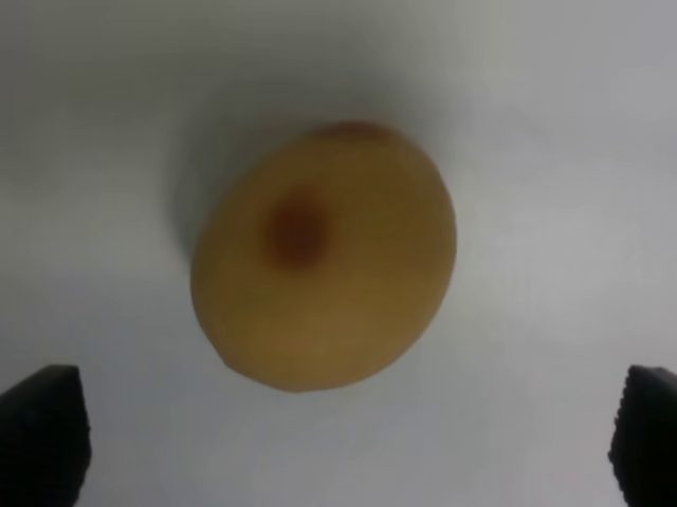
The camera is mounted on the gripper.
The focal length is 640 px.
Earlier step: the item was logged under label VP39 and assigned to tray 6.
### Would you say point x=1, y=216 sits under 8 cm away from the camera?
no

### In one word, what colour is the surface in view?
White

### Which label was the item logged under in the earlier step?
VP39

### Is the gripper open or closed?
Open

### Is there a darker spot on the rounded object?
Yes

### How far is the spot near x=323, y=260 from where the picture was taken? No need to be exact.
14 cm

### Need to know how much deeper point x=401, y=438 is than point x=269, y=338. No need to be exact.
8 cm

